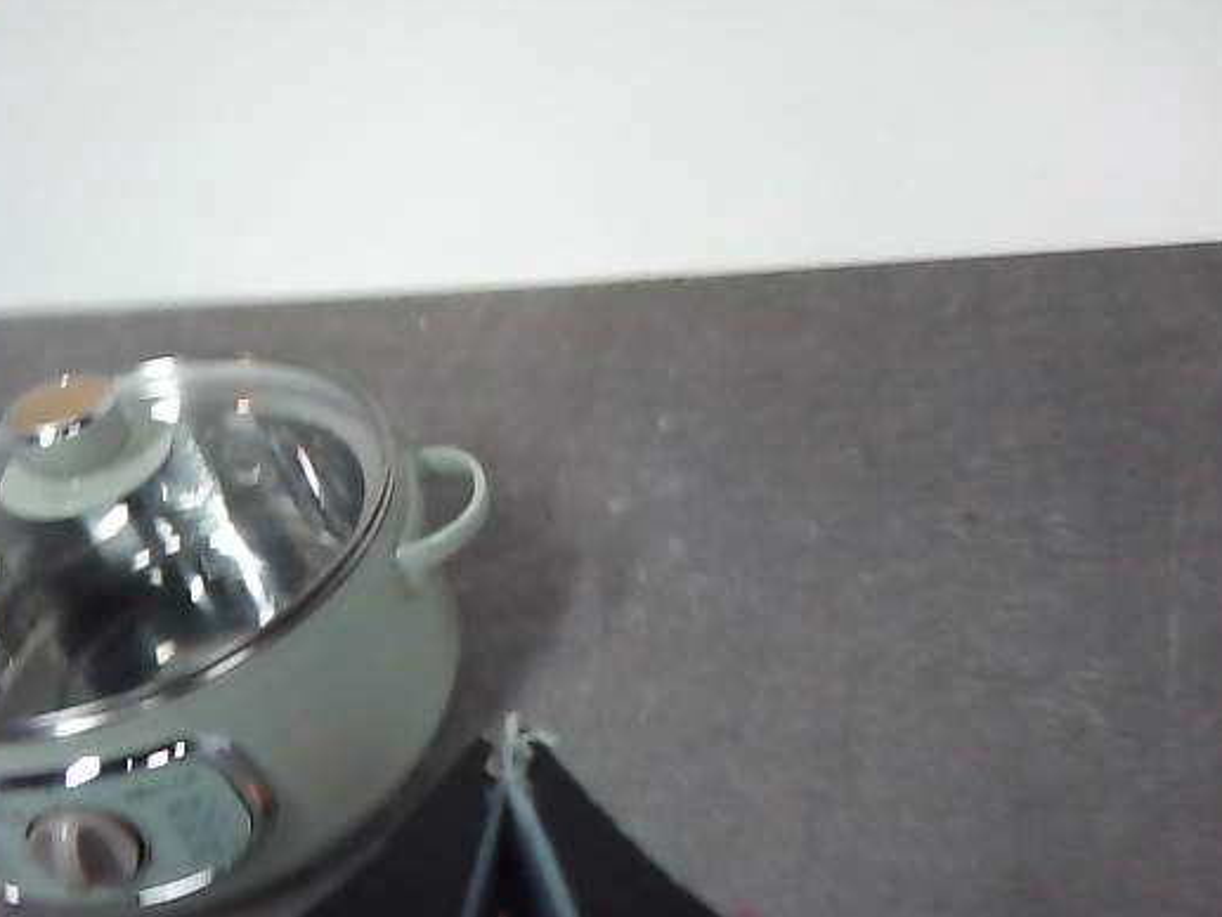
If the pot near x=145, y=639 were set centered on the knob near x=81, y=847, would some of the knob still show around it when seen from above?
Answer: No.
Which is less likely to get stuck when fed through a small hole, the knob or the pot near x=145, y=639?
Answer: The knob.
